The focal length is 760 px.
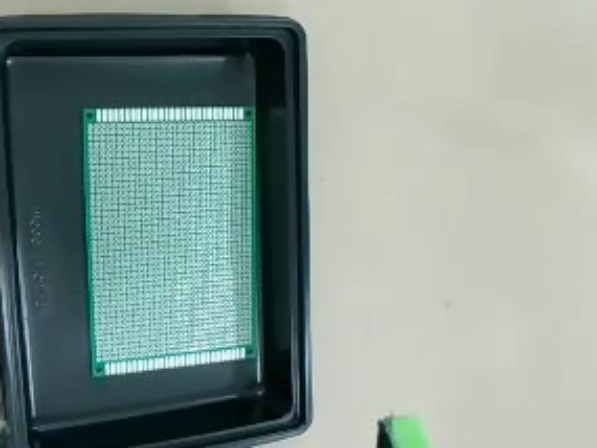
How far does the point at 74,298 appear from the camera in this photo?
317 millimetres

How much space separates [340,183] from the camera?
37.3 centimetres

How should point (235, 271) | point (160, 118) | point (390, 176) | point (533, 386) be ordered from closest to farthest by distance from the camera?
point (160, 118)
point (235, 271)
point (390, 176)
point (533, 386)

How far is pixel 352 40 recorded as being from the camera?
36.7cm

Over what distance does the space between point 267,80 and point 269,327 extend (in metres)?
0.115

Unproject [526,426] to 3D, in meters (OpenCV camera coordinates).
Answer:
(0.149, 0.128, 0.461)

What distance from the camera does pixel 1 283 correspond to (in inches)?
10.67

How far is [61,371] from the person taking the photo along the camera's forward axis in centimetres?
31.8

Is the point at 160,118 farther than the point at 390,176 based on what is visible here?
No

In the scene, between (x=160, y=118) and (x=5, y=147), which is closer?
(x=5, y=147)

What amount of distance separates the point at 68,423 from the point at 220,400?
2.92 inches

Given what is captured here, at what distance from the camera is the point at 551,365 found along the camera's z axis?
0.465 metres

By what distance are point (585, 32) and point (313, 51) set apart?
19.9 cm

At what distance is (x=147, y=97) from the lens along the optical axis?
1.054ft

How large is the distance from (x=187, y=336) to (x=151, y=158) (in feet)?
0.276

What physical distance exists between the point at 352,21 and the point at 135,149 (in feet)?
0.418

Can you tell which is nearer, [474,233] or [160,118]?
[160,118]

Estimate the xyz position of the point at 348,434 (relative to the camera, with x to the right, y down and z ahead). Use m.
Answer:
(0.029, 0.112, 0.396)

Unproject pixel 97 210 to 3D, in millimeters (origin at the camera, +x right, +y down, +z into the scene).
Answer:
(-86, -6, 318)

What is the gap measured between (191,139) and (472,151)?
16.3 centimetres

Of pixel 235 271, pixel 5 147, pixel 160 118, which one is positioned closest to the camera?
pixel 5 147

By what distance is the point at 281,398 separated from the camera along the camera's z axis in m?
0.349

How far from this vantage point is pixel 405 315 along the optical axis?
402 mm
